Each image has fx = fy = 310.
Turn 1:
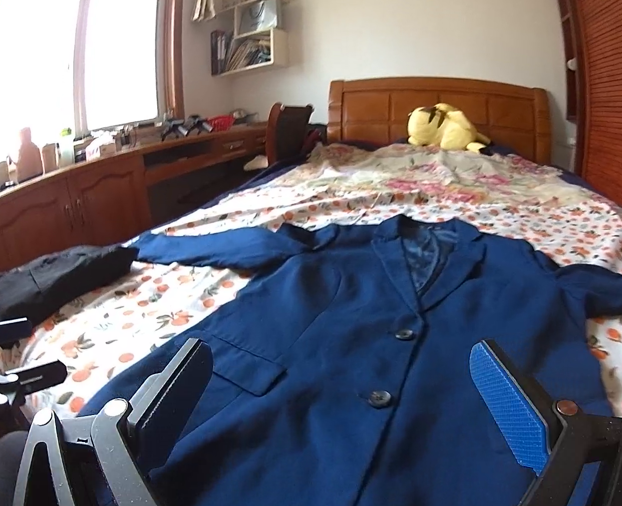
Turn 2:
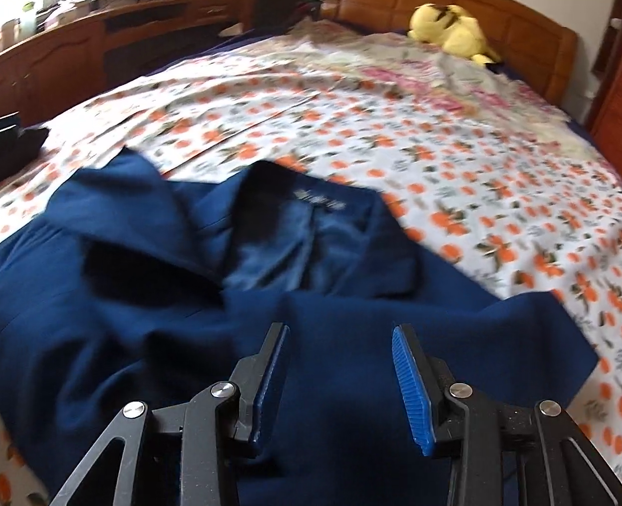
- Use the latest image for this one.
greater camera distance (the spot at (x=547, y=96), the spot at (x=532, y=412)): The spot at (x=547, y=96)
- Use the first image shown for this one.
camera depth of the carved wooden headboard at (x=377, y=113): 169 cm
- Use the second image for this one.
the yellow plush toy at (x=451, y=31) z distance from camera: 102 cm
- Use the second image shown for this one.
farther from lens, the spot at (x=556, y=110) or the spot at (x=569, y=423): The spot at (x=556, y=110)
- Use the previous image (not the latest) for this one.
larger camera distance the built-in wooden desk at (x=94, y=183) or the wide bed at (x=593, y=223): The built-in wooden desk
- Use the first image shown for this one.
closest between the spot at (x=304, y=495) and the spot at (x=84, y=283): The spot at (x=304, y=495)
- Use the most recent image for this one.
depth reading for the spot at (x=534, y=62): 101 cm
